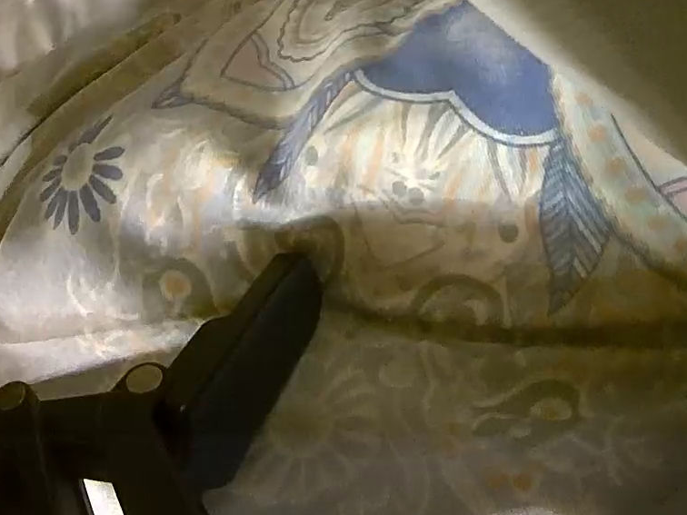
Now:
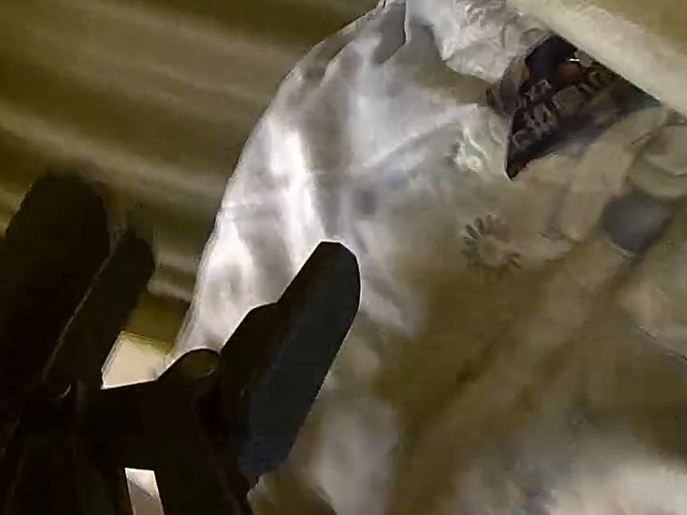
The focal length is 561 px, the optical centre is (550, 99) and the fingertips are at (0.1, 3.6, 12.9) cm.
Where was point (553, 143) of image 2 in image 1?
out of view
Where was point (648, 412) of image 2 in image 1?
[228, 110]
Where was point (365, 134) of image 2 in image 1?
out of view
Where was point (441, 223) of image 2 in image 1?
out of view
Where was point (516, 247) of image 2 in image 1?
out of view
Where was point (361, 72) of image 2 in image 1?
out of view
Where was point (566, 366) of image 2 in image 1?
[183, 56]
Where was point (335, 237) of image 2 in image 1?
out of view
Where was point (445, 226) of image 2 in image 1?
out of view
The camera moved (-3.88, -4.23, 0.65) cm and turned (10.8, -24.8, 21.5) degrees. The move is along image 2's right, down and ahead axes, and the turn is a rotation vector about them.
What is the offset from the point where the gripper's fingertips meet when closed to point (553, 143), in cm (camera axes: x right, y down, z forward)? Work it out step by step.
Same point in image 1: out of view, so can't triangulate
Depth ≈ 24.8 cm
Right of the camera = (x - centre x) * depth / focal length = (553 - 550) * 24.8 / 561 = 0.1 cm
Down from the camera = (y - centre y) * depth / focal length = (143 - 99) * 24.8 / 561 = 1.9 cm
Offset = (right, down, depth) - fingertips = (0.1, 1.9, 24.8) - (0.1, 3.6, 12.9) = (0.0, -1.7, 11.9) cm
If I closed now, would that point be between the fingertips? no
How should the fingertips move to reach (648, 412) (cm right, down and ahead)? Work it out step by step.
Same point in image 1: (228, 110)
Lens distortion: too large to triangulate
Depth ≈ 14.3 cm
Right of the camera ≈ 2.9 cm
Down from the camera ≈ 9.1 cm
Offset = (right, down, depth) - fingertips = (2.9, 9.1, 14.3) - (0.1, 3.6, 12.9) = (2.8, 5.5, 1.4) cm
If I closed now, would that point be between the fingertips? no
